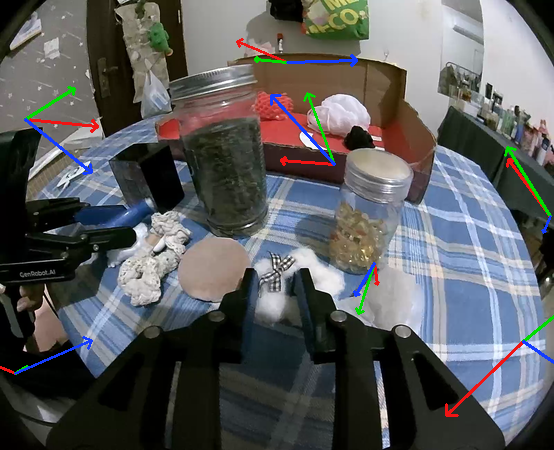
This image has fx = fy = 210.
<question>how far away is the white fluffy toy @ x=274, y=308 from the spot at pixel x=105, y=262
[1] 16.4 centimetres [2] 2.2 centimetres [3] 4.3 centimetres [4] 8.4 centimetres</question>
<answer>1</answer>
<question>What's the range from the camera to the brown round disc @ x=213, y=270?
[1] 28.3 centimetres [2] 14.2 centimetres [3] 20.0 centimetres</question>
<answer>2</answer>
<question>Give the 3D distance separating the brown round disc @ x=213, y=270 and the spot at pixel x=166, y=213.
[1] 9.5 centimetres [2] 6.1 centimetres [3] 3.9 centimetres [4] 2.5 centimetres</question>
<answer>2</answer>
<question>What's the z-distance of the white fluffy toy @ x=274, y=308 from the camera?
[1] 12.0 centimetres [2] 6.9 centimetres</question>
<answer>1</answer>
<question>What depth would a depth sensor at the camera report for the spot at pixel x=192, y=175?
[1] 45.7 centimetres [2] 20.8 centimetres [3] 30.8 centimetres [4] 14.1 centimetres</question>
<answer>4</answer>
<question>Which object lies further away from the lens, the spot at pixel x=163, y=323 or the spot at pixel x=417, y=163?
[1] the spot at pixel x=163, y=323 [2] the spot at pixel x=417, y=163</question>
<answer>2</answer>
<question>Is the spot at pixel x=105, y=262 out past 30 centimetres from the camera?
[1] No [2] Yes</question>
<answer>1</answer>
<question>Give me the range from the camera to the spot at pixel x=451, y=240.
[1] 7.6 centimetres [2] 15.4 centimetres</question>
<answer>2</answer>
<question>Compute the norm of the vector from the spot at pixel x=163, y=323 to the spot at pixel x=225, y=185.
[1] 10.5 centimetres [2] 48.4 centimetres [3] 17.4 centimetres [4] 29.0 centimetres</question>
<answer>1</answer>
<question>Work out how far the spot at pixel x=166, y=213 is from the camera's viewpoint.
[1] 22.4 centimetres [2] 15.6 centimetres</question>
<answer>2</answer>
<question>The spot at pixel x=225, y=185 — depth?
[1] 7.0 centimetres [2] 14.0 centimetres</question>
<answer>2</answer>
